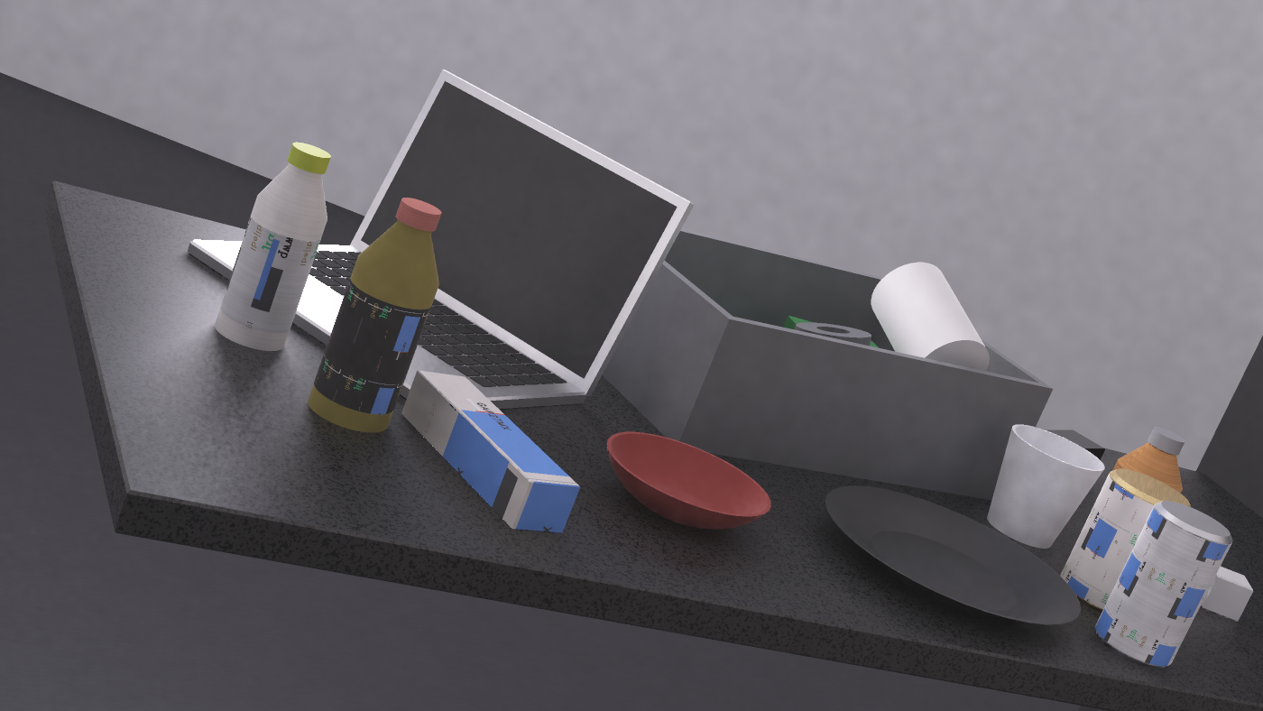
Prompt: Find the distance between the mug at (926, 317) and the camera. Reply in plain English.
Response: In this image, the depth of the mug at (926, 317) is roughly 1.79 m.

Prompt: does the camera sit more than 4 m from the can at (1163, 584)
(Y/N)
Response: N.

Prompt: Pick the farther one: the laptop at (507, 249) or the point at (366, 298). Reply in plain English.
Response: Seen from the camera, of the laptop at (507, 249) and the point at (366, 298) the further one is the laptop at (507, 249).

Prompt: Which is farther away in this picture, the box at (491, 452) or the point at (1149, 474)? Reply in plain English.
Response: Ranking the box at (491, 452) and the point at (1149, 474) by depth, the farther comes out as the point at (1149, 474).

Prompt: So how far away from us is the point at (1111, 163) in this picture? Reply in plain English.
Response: The camera's distance to the point at (1111, 163) comes out to 4.53 m.

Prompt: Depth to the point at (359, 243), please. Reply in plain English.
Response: By my estimate, the point at (359, 243) is 1.79 m from the camera.

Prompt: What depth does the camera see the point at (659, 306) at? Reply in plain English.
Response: The range from the camera to the point at (659, 306) is 1.69 m.

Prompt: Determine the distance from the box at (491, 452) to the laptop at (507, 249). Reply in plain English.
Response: The 3D distance between the box at (491, 452) and the laptop at (507, 249) comes to 0.38 m.

